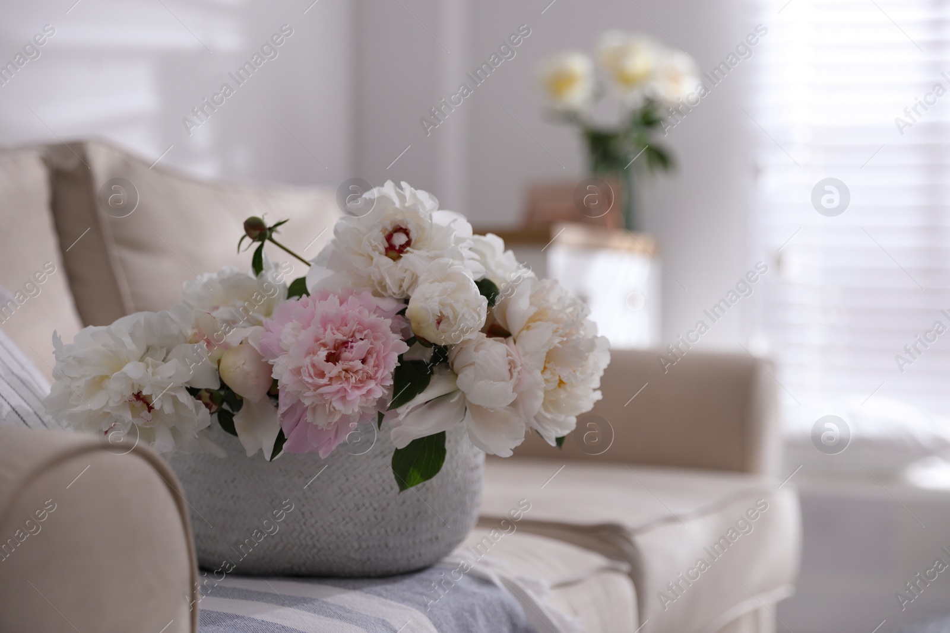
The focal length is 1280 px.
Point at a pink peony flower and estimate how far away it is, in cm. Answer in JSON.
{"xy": [332, 365], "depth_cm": 113.0}
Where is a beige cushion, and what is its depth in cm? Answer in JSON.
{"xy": [165, 229], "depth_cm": 186.0}
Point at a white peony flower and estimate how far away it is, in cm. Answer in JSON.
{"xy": [135, 381], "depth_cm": 115.4}
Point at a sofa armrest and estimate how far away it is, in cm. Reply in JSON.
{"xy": [678, 414], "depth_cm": 221.4}
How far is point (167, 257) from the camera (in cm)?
184.6
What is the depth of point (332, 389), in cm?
112.4
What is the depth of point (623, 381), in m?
2.259
